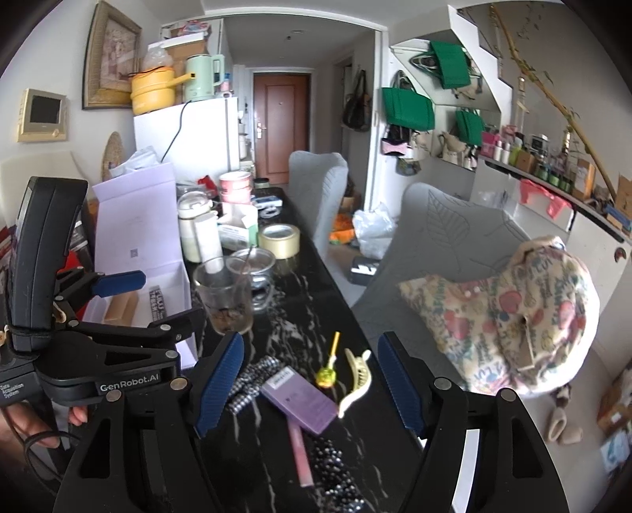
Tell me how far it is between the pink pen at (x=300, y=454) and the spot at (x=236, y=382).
0.125 meters
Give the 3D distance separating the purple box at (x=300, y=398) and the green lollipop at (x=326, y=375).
0.049 meters
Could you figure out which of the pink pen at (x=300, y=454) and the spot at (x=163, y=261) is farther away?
The spot at (x=163, y=261)
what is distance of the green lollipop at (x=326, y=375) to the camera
0.295 meters
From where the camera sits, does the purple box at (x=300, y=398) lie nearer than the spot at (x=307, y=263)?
Yes
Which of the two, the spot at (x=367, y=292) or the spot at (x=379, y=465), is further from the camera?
The spot at (x=367, y=292)
